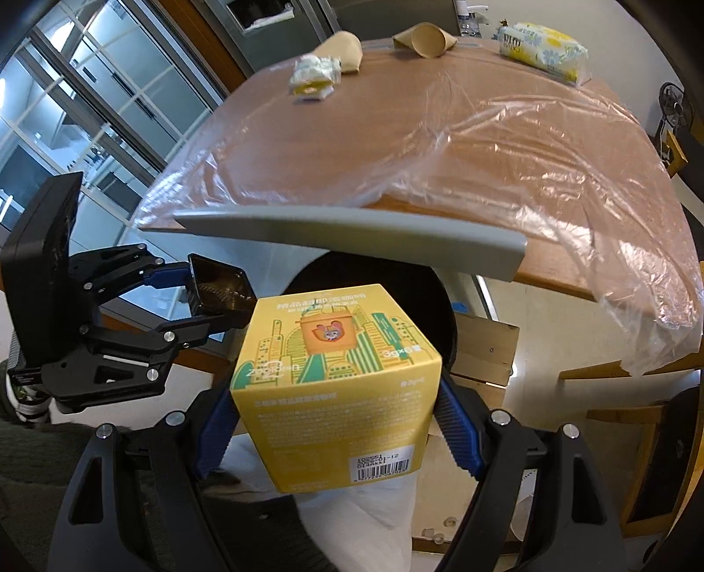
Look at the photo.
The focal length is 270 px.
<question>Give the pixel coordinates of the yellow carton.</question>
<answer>(336, 374)</answer>
